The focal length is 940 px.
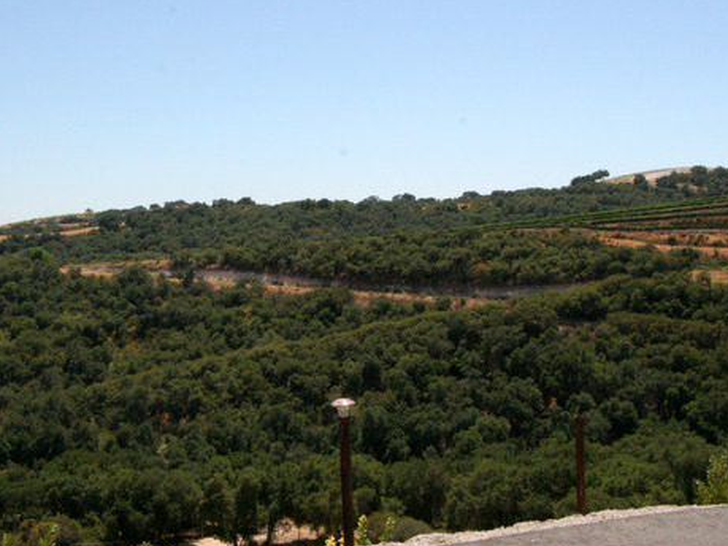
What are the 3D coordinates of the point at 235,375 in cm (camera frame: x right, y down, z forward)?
(-406, 323, 2977)

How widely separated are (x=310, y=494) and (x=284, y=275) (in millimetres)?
27087

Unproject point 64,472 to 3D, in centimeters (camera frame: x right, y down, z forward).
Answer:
(-778, 517, 2451)

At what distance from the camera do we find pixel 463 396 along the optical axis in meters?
26.9

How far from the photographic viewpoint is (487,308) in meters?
32.5

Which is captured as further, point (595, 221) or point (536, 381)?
point (595, 221)

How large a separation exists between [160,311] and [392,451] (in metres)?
16.2

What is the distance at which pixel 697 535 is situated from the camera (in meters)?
6.77

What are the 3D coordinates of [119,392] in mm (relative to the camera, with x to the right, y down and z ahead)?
(-7658, 3752, 29544)

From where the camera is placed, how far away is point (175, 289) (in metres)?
41.5

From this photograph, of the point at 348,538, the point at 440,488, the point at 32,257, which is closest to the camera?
the point at 348,538

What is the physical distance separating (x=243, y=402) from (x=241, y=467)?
502 centimetres

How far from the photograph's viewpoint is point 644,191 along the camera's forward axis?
7484cm

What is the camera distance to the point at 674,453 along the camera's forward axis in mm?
20025

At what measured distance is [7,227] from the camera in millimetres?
77040

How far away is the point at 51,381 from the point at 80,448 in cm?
499

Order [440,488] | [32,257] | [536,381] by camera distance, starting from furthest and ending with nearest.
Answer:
[32,257], [536,381], [440,488]

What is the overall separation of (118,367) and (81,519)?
11.6 meters

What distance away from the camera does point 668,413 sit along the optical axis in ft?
81.9

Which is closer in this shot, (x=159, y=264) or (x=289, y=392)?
(x=289, y=392)

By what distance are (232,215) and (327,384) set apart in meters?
44.4

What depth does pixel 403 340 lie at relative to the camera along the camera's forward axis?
30.6 metres

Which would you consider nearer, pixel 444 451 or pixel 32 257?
pixel 444 451
